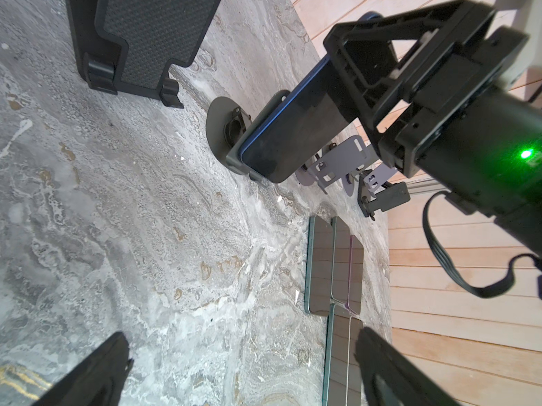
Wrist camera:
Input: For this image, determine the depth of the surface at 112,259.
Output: About 5.8 inches.
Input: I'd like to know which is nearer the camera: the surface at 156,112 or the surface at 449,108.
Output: The surface at 449,108.
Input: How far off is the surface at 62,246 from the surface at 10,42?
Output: About 4.6 inches.
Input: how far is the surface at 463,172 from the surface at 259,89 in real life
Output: About 10.0 inches.
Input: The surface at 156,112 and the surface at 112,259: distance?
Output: About 4.7 inches.
